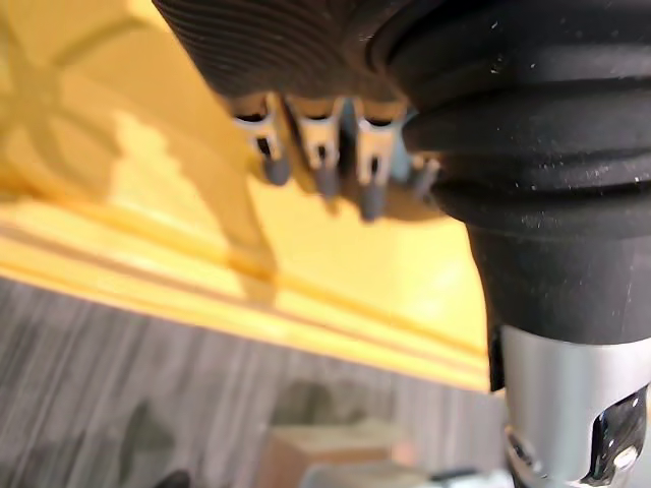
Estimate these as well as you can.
### Can you tell me whether the surface at (127, 159) or the surface at (629, 185) is closer to the camera? Tell me briefly.
The surface at (629, 185) is closer.

### Can you tell me whether the surface at (343, 55) or the surface at (580, 32) is closer to the camera? Tell me briefly.
The surface at (580, 32) is closer.

### Can you tell me whether the surface at (554, 444) or the surface at (624, 78) is closer to the camera? Tell me briefly.
The surface at (624, 78) is closer.

### I want to know how far the surface at (180, 38) is from the camera. Tell me briefly.
Somewhere near 75 mm.

### What distance is there between the surface at (180, 38) and the surface at (343, 55)? Tell me briefly.
~40 mm

### Estimate the real-world distance between the surface at (580, 32) and the surface at (127, 159). Tell me briefly.
It's about 108 mm.

